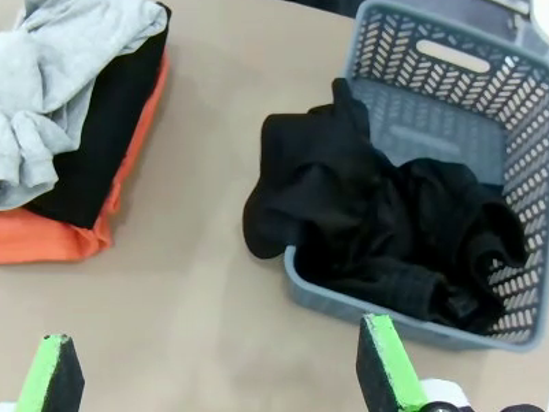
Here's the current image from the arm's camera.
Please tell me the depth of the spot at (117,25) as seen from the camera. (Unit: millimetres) Roughly 459 millimetres.
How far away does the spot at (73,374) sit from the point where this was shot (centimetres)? Roughly 12.3 centimetres.
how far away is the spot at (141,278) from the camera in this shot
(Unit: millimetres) Roughly 485 millimetres.
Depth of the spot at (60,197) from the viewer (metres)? Roughly 0.423 metres.
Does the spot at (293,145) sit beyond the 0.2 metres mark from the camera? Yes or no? Yes.
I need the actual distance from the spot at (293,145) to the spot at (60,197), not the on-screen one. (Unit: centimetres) Roughly 21.4 centimetres.
